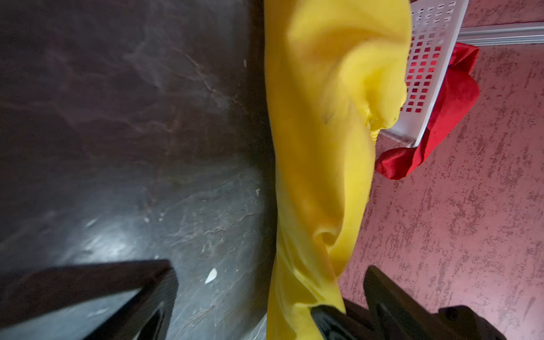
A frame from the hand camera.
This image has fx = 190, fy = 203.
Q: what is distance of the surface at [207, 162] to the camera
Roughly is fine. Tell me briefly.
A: Roughly 10 cm from the viewpoint.
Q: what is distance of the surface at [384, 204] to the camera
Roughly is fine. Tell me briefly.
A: Roughly 64 cm from the viewpoint.
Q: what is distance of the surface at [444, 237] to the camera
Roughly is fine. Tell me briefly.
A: Roughly 56 cm from the viewpoint.
